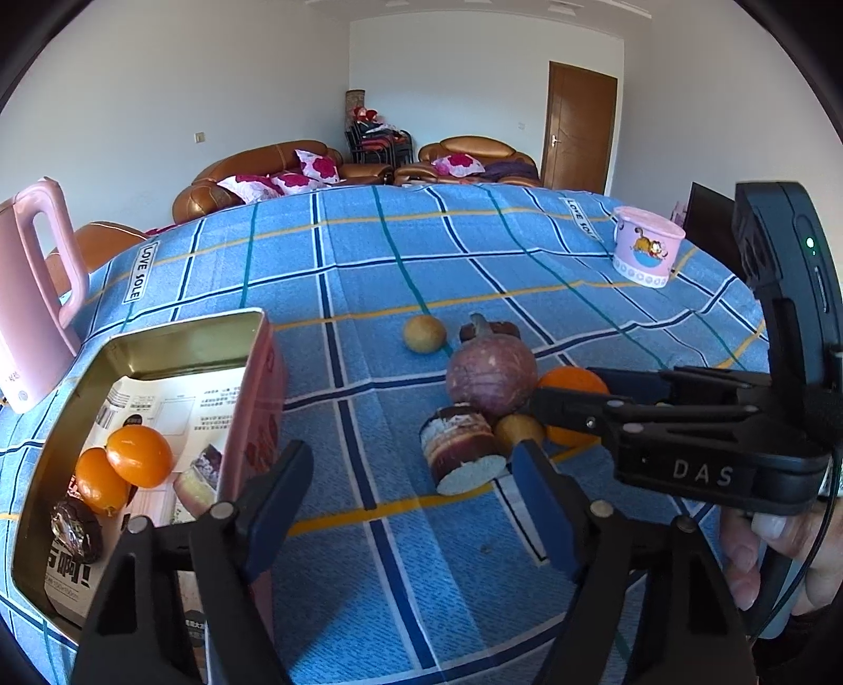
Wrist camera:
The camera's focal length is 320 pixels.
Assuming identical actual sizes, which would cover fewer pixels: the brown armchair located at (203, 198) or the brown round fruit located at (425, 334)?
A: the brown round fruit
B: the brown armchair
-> B
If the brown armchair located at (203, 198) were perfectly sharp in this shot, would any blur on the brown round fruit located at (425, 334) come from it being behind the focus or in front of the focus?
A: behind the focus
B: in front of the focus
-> B
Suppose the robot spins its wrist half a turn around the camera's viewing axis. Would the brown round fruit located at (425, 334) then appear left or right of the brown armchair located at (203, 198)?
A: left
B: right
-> A
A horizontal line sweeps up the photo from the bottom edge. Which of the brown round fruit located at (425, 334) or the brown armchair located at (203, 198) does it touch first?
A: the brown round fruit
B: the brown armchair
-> A
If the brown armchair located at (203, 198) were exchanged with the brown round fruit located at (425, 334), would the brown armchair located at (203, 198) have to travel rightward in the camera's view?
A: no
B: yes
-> B
